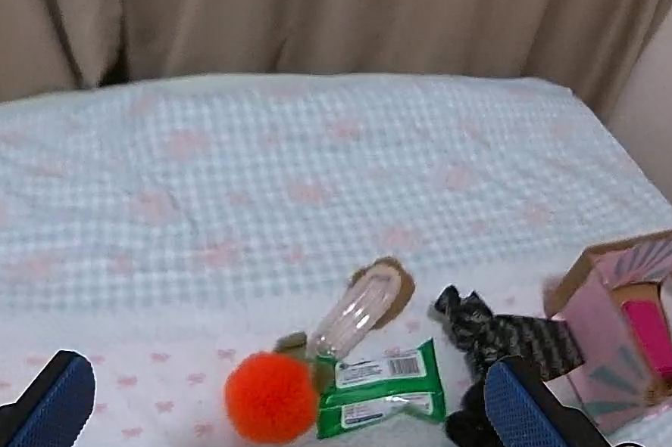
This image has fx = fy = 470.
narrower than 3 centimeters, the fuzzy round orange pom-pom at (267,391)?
no
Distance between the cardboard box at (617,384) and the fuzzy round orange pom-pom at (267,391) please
approximately 33.4 centimeters
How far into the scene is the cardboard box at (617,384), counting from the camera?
approximately 35.1 centimeters
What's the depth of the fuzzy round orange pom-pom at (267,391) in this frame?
approximately 32.7 centimeters
